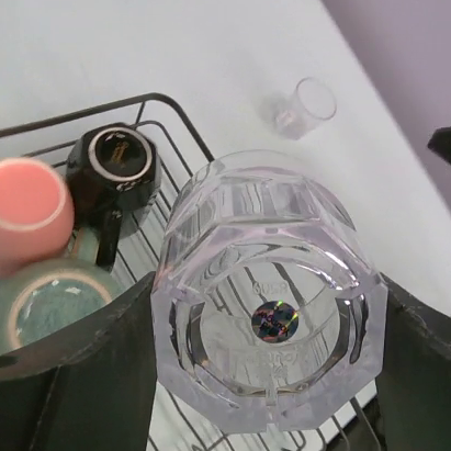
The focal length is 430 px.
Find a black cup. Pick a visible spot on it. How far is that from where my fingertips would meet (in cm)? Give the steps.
Where the fingertips would meet: at (268, 281), depth ≈ 14.9 cm
Black cup: at (112, 177), depth ≈ 33.1 cm
Forward = object depth - fingertip depth = 33.1 - 14.9 = 18.2 cm
Right of the fingertips ≈ -12.3 cm
Down from the fingertips ≈ -5.9 cm
Distance = sqrt(forward^2 + right^2 + down^2) = sqrt(18.2^2 + (-12.3)^2 + (-5.9)^2) = 22.7 cm
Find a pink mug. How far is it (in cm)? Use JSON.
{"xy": [14, 222], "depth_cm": 29.6}
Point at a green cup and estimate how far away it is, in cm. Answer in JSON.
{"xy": [56, 292], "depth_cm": 31.1}
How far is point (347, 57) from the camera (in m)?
0.741
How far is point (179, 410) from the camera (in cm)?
41.9
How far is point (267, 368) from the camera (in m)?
0.124
